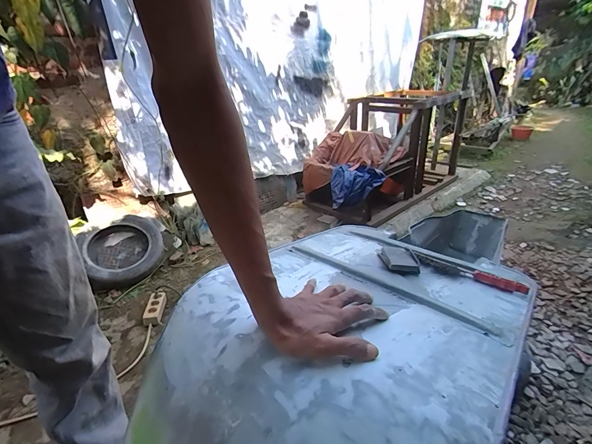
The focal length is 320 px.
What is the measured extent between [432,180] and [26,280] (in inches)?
90.36

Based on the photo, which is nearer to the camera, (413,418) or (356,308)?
(413,418)

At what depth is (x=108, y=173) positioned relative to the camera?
1.585 meters

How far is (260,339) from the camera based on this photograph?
0.410m

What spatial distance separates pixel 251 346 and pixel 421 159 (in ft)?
6.914

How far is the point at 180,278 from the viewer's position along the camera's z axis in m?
1.473

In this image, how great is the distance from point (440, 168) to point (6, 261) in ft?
9.259

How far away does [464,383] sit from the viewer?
0.358 meters

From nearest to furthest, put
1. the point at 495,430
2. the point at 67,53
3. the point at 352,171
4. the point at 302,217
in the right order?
the point at 495,430 → the point at 67,53 → the point at 352,171 → the point at 302,217

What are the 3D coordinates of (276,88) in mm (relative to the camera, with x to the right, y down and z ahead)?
(-124, -839, 1978)

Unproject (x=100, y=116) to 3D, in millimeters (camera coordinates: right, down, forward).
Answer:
(-920, -496, 1488)

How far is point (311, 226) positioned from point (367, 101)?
3.467 feet

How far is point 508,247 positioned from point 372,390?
1661 millimetres

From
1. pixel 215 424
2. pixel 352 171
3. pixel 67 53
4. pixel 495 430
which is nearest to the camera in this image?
pixel 495 430

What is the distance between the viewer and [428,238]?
46.24 inches

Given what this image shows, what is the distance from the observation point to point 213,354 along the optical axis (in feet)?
1.351

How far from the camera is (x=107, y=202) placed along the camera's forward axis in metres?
1.598

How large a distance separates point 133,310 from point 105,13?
4.120ft

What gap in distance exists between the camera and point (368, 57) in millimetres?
2524

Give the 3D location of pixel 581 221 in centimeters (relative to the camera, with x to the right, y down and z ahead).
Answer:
(159.3, -0.1, 175.8)

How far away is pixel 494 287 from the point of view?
0.585m

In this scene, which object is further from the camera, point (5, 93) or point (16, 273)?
point (16, 273)

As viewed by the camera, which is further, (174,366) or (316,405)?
(174,366)
